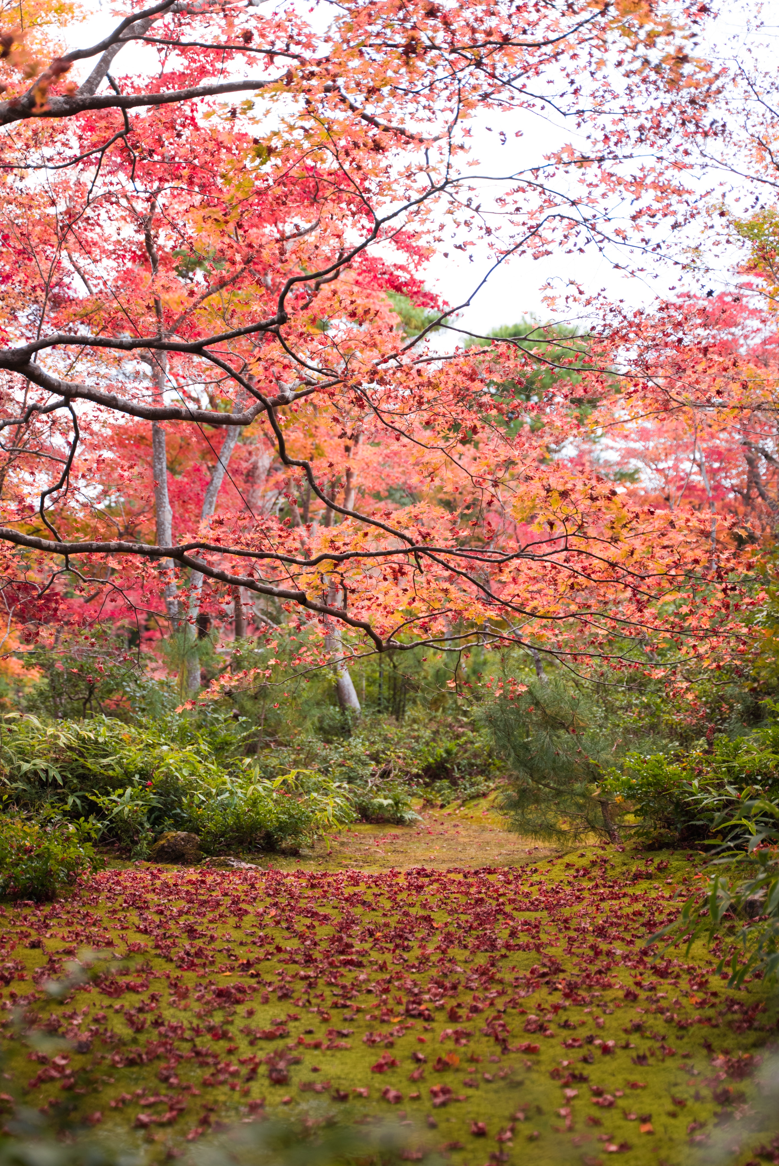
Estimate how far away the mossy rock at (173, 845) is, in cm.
601.6
